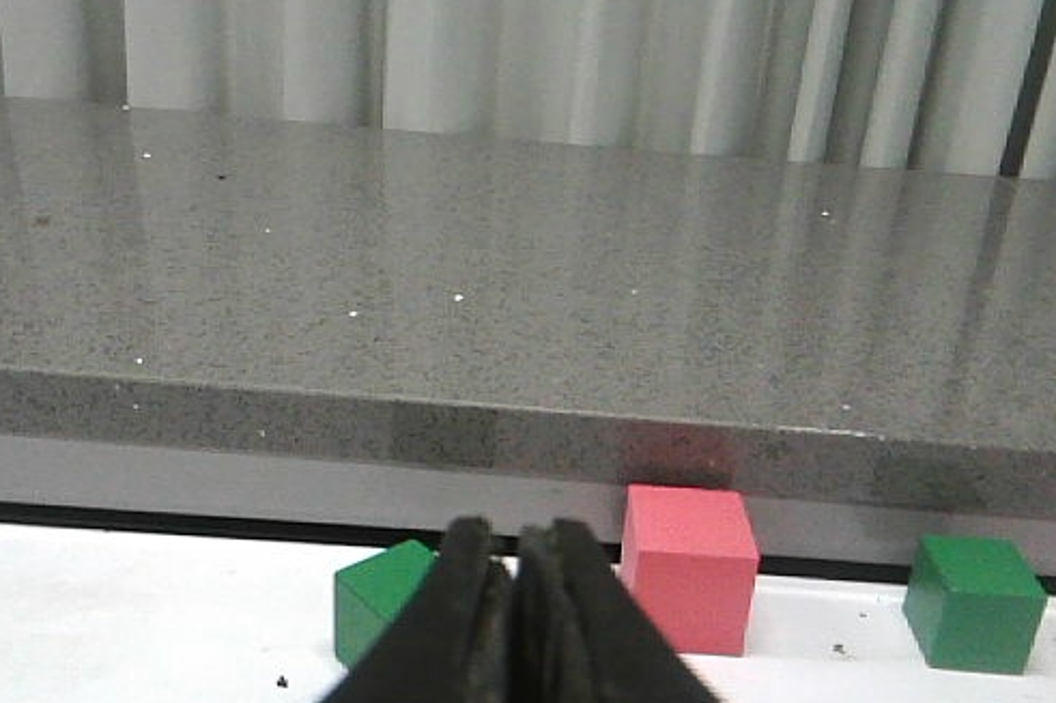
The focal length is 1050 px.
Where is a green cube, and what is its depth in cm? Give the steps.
Location: (975, 598)
Edges: (969, 670), (981, 537)
Apparent size = sqrt((981 - 969)^2 + (670 - 537)^2) = 134 px
Actual size: about 6.8 cm
Distance from the camera = focal length * actual size / apparent size = 1050 * 6.8 / 134 = 53.3 cm
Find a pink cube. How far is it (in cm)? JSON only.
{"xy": [689, 553], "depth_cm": 50.8}
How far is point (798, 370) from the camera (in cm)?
63.1
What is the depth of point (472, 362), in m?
0.61
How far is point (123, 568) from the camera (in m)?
0.56
